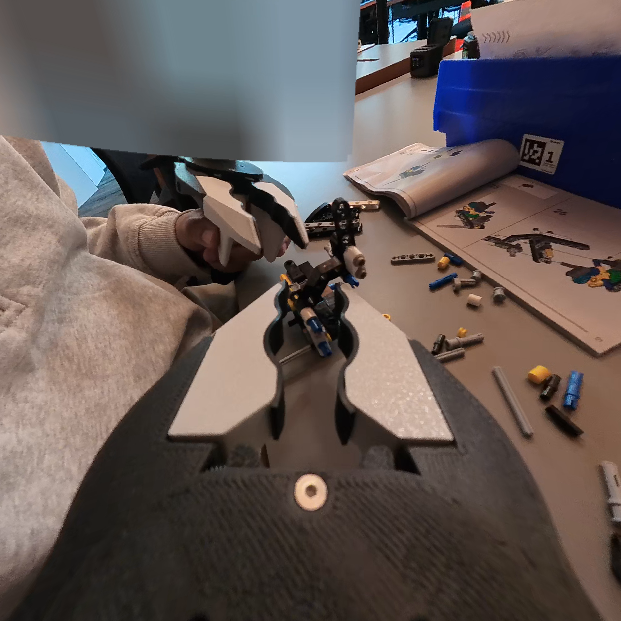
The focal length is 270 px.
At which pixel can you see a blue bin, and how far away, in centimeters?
(528,103), 23.5 centimeters

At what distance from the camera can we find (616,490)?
11.4 cm

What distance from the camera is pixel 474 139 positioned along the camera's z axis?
30.8cm

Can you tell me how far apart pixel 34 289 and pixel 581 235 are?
389 mm

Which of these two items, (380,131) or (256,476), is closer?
(256,476)

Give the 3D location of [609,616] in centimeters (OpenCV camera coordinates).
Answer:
(10.9, 11.1, 9.8)

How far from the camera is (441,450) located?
6.1 cm

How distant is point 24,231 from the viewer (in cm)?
17.9

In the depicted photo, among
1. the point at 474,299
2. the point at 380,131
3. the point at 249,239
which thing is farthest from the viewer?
the point at 380,131

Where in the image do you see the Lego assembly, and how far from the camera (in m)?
(313, 299), 0.157 m

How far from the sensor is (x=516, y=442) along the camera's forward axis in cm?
13.8

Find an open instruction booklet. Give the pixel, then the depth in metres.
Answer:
(511,265), 0.207 metres

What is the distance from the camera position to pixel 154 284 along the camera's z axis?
24.4 cm

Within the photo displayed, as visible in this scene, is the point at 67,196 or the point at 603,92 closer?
the point at 603,92

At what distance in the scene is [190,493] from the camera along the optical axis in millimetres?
50

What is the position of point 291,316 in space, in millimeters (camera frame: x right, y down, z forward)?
(-17, 5, 240)

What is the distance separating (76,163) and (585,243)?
5.367 metres

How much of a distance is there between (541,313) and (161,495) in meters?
0.222

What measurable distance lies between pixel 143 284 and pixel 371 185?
28.5 centimetres

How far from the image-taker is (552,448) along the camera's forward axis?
5.22 inches
